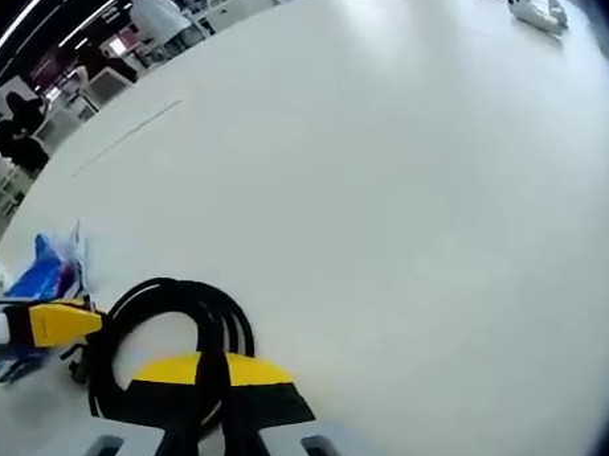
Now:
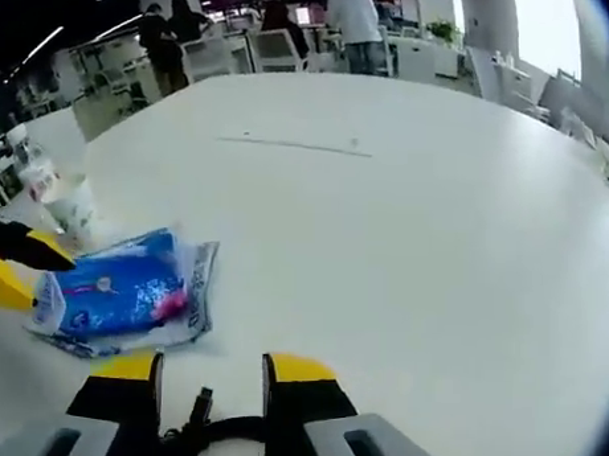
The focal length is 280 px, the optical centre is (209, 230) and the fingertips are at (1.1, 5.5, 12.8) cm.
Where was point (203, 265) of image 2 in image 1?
[78, 252]
